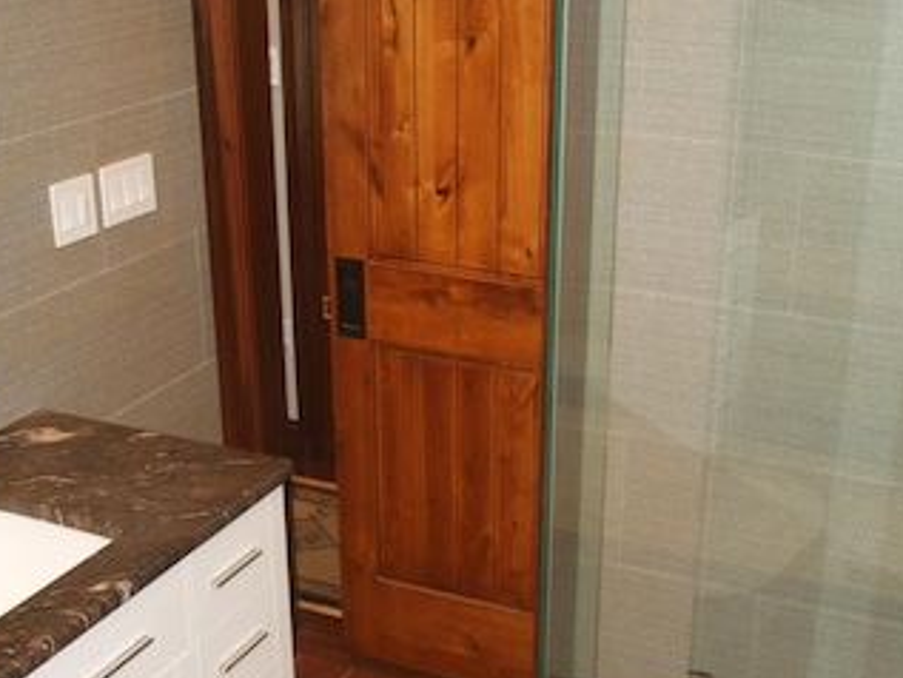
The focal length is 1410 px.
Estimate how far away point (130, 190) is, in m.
3.01
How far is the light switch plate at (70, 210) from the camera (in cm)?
285.9
